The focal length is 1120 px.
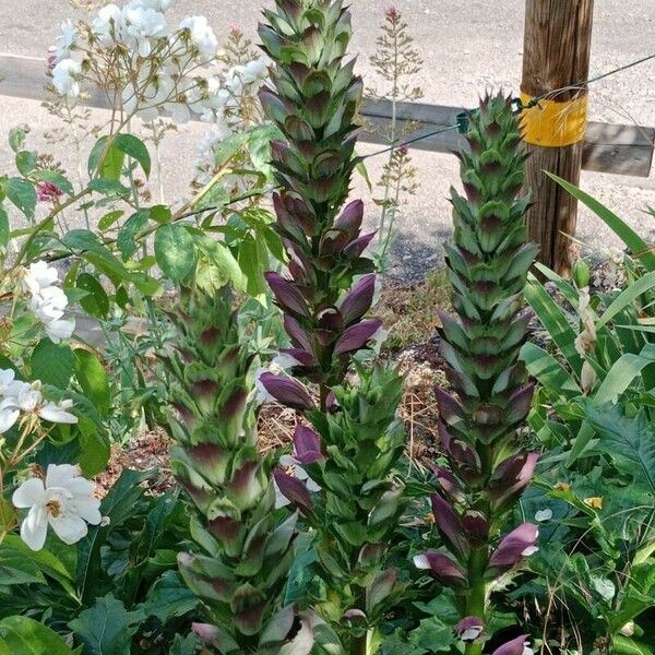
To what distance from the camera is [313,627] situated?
1058 millimetres

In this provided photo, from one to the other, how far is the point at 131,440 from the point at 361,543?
2.42m

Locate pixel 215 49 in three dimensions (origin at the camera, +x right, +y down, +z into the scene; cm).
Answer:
(-27, -67, 269)

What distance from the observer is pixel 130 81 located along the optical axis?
2.54 m

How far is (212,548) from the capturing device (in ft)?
2.97

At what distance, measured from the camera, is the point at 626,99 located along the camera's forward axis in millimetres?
6785

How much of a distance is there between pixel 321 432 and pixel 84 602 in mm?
881

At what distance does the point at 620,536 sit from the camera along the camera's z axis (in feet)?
6.46

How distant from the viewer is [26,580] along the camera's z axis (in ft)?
5.24

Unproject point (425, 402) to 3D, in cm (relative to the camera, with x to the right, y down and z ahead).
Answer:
(30, 23, 343)

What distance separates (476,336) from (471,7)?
751cm

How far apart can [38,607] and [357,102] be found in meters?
1.08

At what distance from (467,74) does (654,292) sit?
4.38m

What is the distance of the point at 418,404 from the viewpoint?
3.42 m

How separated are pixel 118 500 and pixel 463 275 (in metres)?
1.12

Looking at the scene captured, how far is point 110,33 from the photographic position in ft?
8.38

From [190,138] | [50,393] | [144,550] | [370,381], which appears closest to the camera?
[370,381]

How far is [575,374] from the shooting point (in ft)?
9.46

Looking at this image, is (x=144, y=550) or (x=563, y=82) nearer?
(x=144, y=550)

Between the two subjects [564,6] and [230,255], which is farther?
[564,6]

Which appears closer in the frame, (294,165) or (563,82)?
(294,165)

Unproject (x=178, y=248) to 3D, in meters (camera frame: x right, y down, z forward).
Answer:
(-0.29, -0.15, 2.14)

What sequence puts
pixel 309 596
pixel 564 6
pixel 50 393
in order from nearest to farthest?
1. pixel 309 596
2. pixel 50 393
3. pixel 564 6
